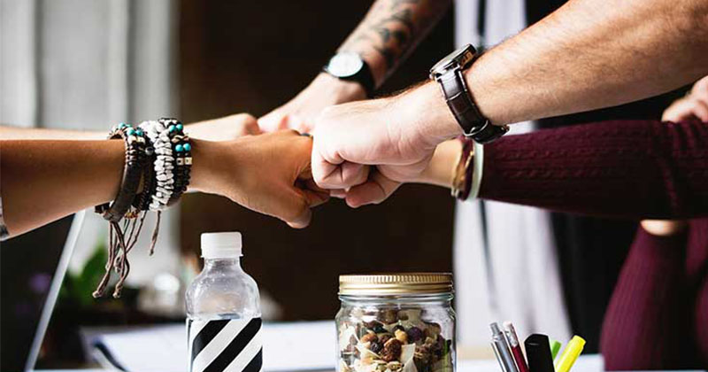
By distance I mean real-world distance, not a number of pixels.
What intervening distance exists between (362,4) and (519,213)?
0.83 metres

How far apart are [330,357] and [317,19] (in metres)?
1.69

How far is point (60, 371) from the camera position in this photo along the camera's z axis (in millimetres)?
1184

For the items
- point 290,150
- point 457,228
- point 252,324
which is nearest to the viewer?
point 252,324

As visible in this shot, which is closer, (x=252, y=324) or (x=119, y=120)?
(x=252, y=324)

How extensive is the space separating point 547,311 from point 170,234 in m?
1.24

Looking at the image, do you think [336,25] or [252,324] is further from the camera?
[336,25]

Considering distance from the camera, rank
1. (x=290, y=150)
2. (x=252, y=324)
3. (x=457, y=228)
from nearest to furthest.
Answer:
(x=252, y=324) → (x=290, y=150) → (x=457, y=228)

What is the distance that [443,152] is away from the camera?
1229 mm

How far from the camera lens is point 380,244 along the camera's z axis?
2.59 metres

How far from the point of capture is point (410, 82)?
8.02ft

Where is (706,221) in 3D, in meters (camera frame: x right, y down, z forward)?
(0.61, 0.06, 1.42)

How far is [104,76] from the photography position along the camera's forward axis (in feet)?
8.77

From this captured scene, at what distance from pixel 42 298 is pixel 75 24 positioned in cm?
174

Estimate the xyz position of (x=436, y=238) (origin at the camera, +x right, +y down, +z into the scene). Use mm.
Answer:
(254, 161, 2521)

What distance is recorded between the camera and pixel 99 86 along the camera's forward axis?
2674 millimetres

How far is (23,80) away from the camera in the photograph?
2.54 m

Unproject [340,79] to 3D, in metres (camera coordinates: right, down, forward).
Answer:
(-0.02, -0.17, 1.33)

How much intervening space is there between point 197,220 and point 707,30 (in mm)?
2201

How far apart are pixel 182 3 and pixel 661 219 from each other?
1.90 meters

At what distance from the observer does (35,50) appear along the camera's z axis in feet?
8.41

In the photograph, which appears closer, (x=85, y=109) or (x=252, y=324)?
(x=252, y=324)

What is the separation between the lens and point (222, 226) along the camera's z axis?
268cm
